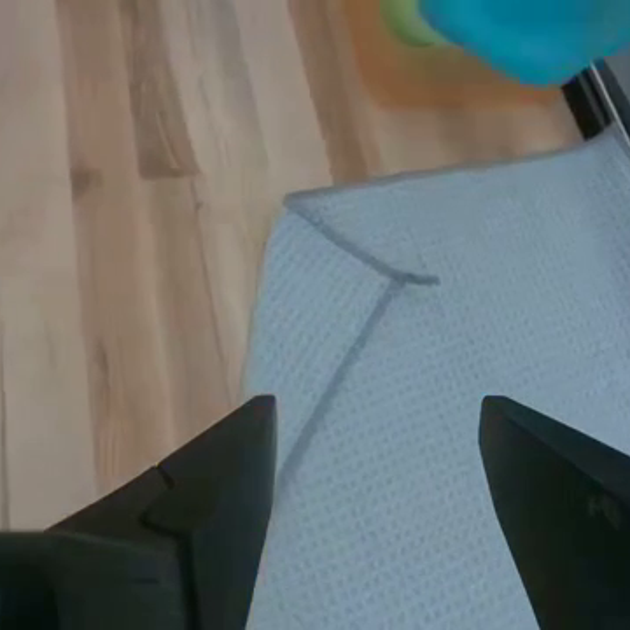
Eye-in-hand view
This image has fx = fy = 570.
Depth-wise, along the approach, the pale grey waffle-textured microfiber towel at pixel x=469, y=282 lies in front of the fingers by 0.285 m.
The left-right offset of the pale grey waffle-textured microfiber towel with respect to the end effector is 0.089 m right.
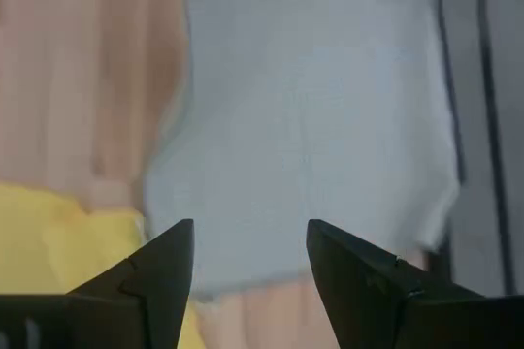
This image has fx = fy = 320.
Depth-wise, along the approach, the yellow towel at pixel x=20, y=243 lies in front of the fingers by 0.147 m.
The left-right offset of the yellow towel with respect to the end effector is 0.192 m left.
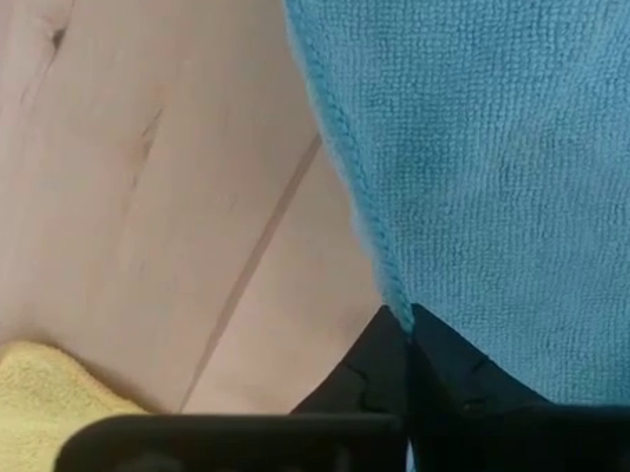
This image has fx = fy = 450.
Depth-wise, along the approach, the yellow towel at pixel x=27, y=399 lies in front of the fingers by 0.037 m.
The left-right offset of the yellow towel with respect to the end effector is 0.130 m left.
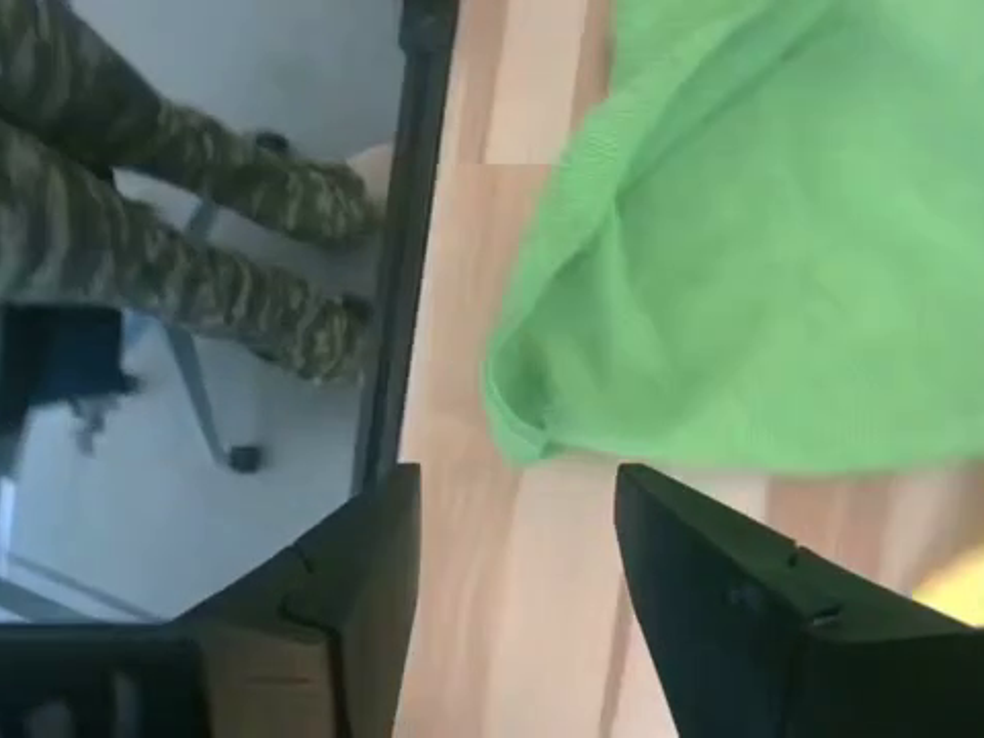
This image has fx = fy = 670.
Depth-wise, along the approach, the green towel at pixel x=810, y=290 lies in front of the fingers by 0.122 m.
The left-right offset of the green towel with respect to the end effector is 0.108 m right.
